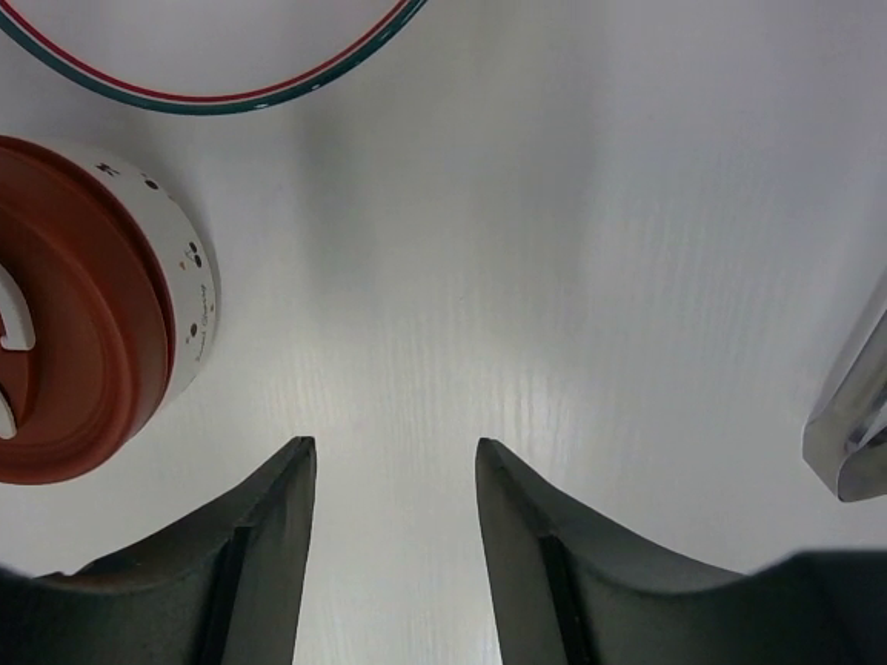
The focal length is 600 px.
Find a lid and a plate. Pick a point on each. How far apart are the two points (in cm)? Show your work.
Lid: at (37, 352), depth ≈ 18.6 cm
Plate: at (188, 57), depth ≈ 19.9 cm
Offset across the image ≈ 10.8 cm
Depth offset = 19.9 − 18.6 = 1.3 cm
Total distance = √(offset across the image² + depth offset²) = √(10.8² + 1.3²) = 10.9 cm
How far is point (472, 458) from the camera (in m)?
0.248
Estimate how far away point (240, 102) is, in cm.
18.9
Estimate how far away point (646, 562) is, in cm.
7.4
